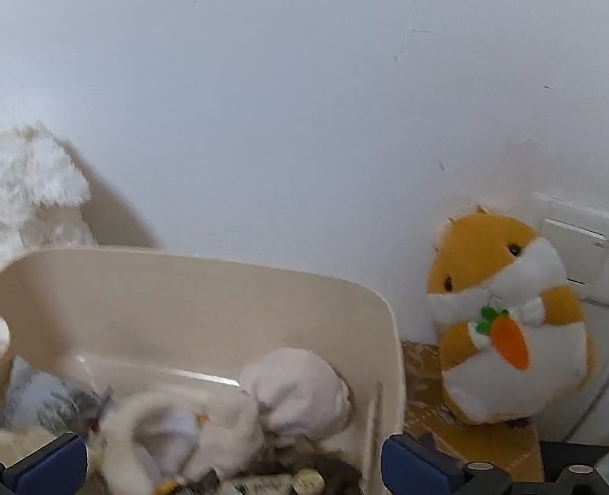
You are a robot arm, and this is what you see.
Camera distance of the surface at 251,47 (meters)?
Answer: Close to 0.348 m.
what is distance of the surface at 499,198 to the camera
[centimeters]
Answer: About 37.4 cm from the camera.
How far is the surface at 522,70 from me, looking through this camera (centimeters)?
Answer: I'd estimate 32.0 cm.
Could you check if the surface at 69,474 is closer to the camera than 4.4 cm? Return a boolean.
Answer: false
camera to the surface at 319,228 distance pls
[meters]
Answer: Approximately 0.418 m.
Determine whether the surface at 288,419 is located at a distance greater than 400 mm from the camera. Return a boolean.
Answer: false
